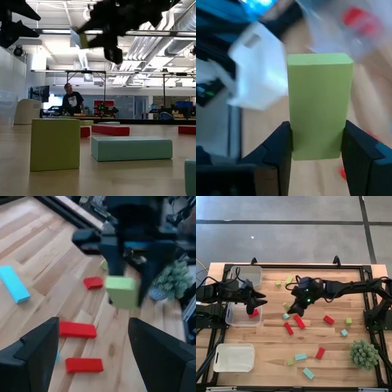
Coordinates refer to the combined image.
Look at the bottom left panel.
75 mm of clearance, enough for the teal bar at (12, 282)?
yep
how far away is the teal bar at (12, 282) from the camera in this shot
369 mm
